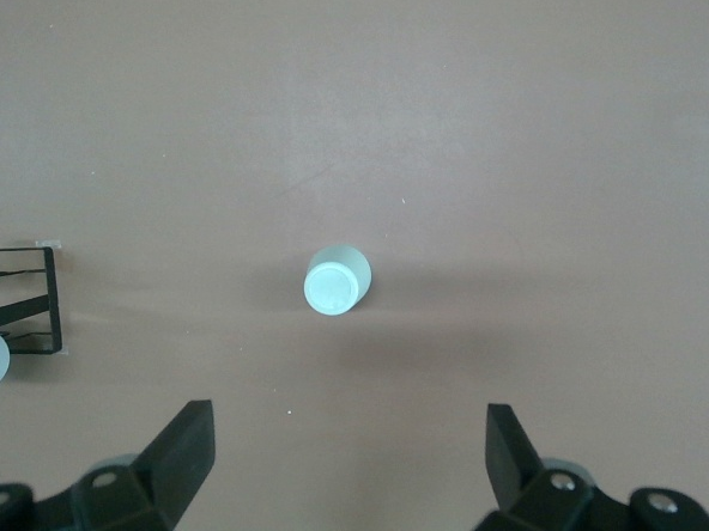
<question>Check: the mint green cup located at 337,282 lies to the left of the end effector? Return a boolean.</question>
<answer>true</answer>
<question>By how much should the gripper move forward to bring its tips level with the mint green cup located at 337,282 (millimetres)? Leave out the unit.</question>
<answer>308</answer>
